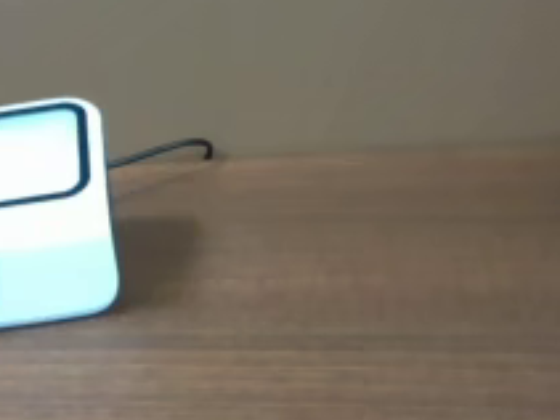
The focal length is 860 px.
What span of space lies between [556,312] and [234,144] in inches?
10.73

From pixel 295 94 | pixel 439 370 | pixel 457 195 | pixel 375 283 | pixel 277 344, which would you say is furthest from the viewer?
pixel 295 94

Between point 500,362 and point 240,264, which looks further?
point 240,264

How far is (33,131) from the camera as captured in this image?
0.49m

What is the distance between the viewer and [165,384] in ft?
1.34

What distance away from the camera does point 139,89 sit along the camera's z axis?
613mm

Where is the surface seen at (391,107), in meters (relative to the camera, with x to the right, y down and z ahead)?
(0.075, -0.071, 0.609)

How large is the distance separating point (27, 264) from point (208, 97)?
0.22 meters

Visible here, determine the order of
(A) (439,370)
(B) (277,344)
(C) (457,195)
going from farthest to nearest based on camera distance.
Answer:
(C) (457,195), (B) (277,344), (A) (439,370)

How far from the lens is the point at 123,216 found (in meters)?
0.57

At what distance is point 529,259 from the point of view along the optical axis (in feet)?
1.58

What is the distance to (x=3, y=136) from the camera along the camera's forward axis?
0.49m

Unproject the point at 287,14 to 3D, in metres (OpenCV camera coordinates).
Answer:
(0.004, -0.131, 0.581)

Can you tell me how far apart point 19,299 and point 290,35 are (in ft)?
0.85

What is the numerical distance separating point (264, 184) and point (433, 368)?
0.22 metres

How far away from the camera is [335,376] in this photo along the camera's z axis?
1.331ft

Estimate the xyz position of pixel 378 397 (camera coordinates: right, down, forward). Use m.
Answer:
(0.043, 0.083, 0.390)

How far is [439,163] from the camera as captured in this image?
1.954 feet

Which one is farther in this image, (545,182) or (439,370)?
(545,182)

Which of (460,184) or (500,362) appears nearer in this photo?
(500,362)

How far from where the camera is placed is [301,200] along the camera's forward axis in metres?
0.56

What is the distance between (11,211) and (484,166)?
1.017 ft
